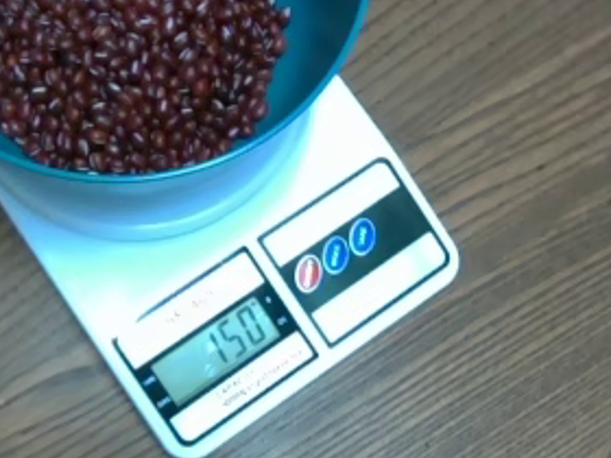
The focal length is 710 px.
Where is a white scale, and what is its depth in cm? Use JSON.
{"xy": [234, 271], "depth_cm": 29.3}
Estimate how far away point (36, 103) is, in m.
0.263
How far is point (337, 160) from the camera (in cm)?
30.2
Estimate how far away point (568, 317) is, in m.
0.323
